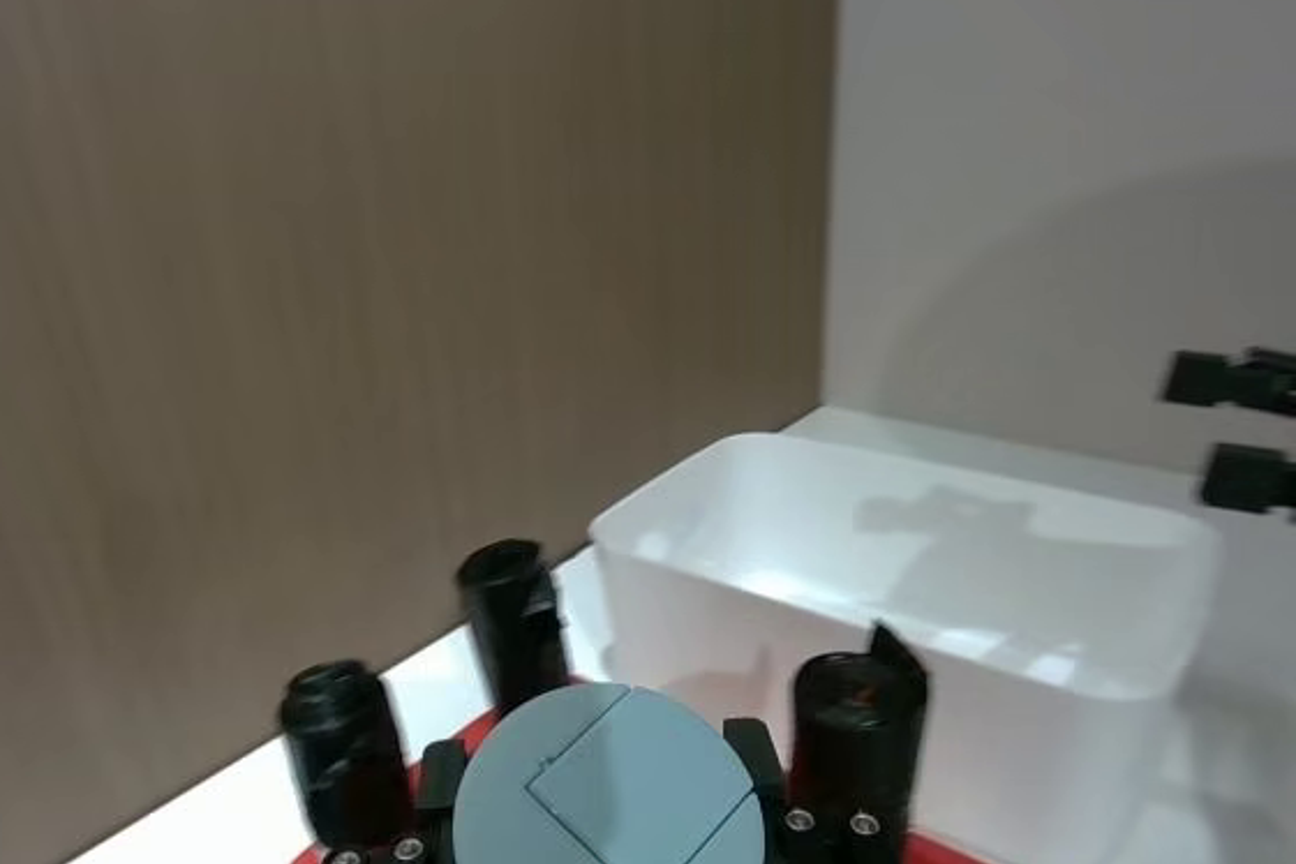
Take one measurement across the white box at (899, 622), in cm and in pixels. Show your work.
Physical span ≈ 29.1 cm
Edges: (594, 520), (1168, 712)
Span in the image = √((1168 - 594)² + (712 - 520)²) = 605 px
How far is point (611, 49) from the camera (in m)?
0.643
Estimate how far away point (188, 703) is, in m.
0.514
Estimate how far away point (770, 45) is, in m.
0.783
